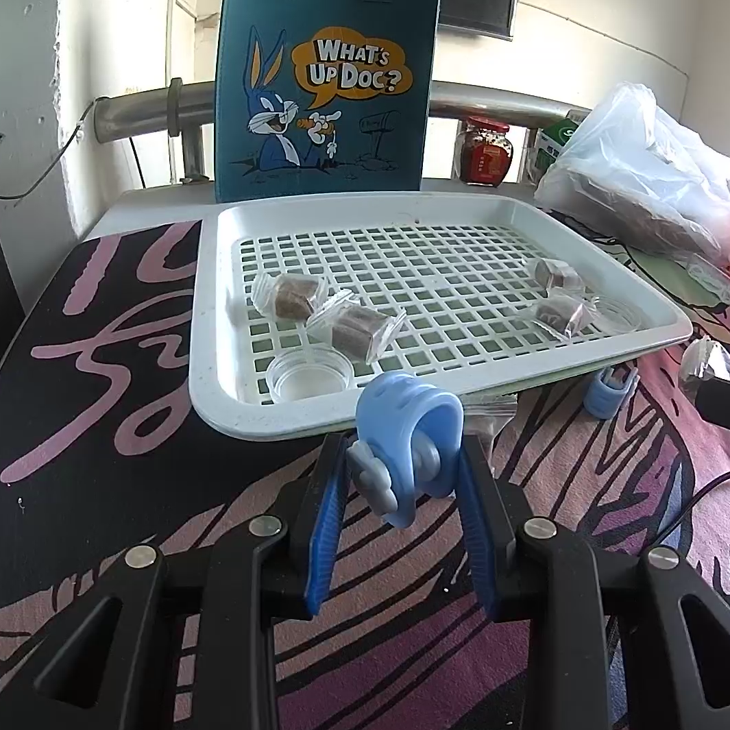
Query: in the image, relative to the blue clip, is the white tray at pixel column 656, row 330 left or right?
A. right
B. left
Result: A
Query: Is the blue clip narrow enough to fit between gripper fingers that open to 47 mm?
A. No
B. Yes
Result: B
Query: If the robot picked up the white tray at pixel column 656, row 330 and carried it to the blue clip, would that object end up farther from the camera or closer to it than where it started?
A. closer
B. farther
Result: A
